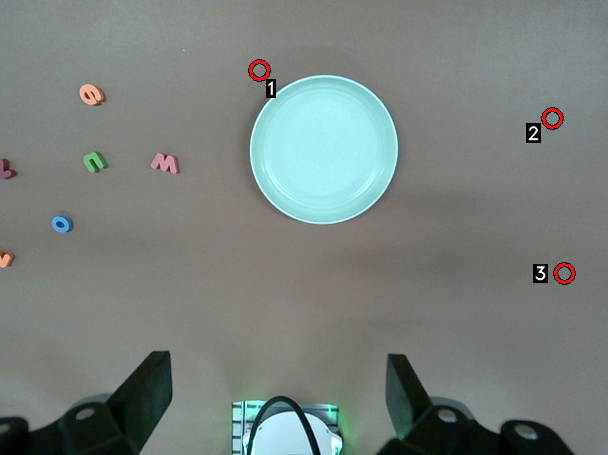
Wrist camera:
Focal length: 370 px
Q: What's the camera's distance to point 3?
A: 59.1 cm.
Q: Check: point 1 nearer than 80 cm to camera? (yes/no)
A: Yes.
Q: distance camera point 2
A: 50.5 cm.
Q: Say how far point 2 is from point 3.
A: 25.4 cm.
